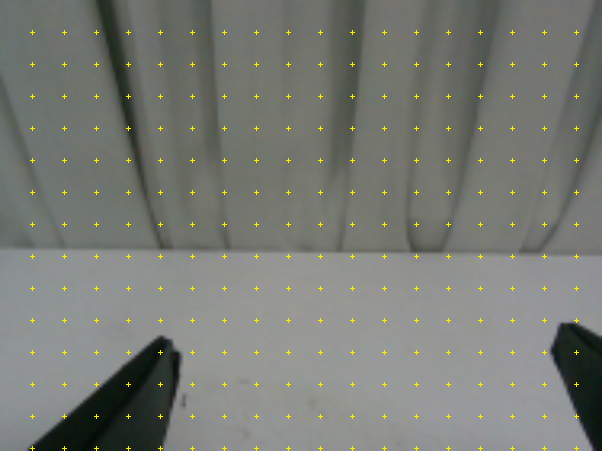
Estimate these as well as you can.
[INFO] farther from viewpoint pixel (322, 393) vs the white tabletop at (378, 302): The white tabletop at (378, 302).
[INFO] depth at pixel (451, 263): 59.0 centimeters.
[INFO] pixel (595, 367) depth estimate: 8.6 centimeters.
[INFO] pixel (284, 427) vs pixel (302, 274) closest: Pixel (284, 427).
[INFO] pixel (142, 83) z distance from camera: 48.1 centimeters.
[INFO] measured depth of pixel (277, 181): 54.7 centimeters.
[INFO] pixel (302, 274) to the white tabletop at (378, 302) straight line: 10.0 centimeters.
